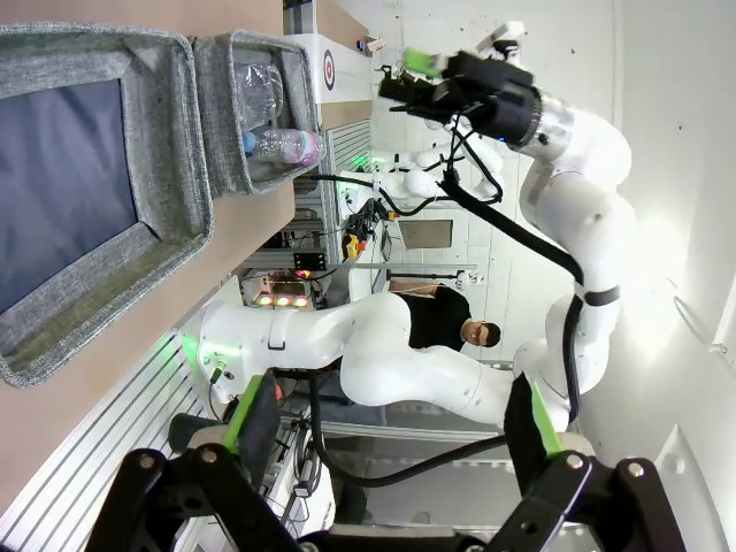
In this picture, how far from the camera is the spot at 50,119 (centimetres)?

30.6

I want to know how far the spot at 589,162 is from the camera. (Unit: centimetres)

45.9

Tell me the distance between the spot at 304,227 and the spot at 105,429. (Unit: centimetres)

123.0

